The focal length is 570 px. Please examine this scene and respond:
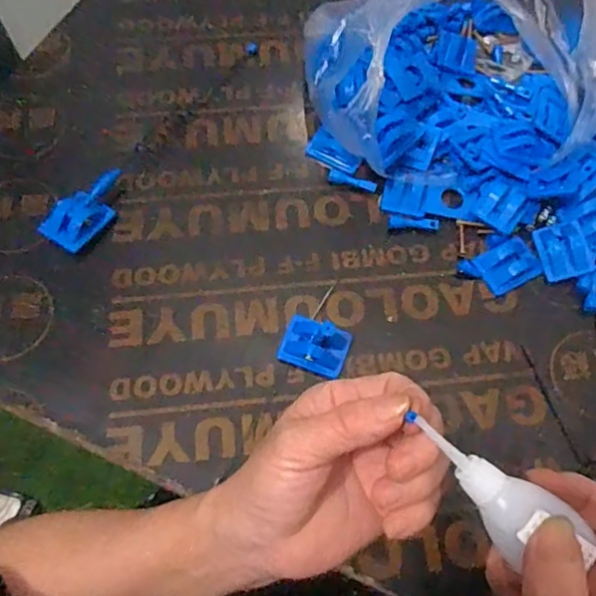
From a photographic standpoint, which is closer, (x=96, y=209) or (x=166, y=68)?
(x=96, y=209)

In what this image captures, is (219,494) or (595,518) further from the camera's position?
(219,494)

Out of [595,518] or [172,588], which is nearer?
[595,518]

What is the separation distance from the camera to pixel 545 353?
0.393 meters

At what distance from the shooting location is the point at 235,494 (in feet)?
0.933

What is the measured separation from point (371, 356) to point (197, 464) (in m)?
0.136

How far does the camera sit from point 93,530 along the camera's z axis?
0.335m

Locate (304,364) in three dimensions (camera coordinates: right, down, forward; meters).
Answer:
(0.005, 0.046, 0.385)

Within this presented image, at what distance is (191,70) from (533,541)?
445 millimetres

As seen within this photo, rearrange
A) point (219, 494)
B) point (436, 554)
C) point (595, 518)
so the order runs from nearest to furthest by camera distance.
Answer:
point (595, 518) → point (219, 494) → point (436, 554)

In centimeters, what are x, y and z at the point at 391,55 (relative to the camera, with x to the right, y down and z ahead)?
(7.7, -19.8, 47.7)

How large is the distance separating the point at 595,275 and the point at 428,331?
5.24 inches

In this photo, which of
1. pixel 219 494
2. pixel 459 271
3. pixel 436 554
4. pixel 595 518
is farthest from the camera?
pixel 459 271

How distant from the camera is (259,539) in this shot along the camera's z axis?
27.5cm

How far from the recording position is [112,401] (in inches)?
14.97

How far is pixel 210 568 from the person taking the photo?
0.969 feet

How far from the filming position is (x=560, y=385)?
384mm

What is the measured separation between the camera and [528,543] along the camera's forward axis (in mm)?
231

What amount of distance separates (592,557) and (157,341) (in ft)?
0.946

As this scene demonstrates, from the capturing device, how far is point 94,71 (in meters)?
0.501

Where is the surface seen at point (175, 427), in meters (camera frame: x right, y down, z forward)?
(-0.079, 0.086, 0.373)

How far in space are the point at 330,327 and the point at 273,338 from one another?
4.0cm

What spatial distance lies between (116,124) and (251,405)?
25.9 cm
